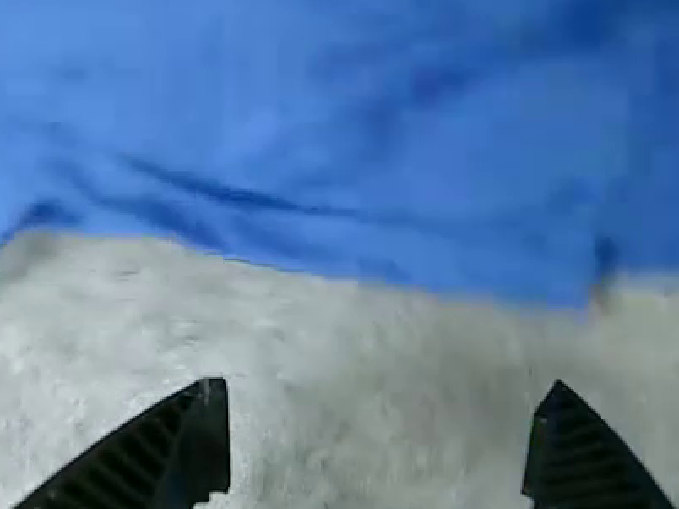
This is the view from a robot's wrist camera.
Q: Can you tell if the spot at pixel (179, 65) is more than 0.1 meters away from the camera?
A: yep
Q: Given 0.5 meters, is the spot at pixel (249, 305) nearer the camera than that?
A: yep
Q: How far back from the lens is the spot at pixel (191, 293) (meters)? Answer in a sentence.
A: In this image, the depth of the spot at pixel (191, 293) is roughly 0.237 meters.
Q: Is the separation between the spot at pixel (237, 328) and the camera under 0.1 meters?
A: nope
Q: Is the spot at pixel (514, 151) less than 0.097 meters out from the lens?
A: nope
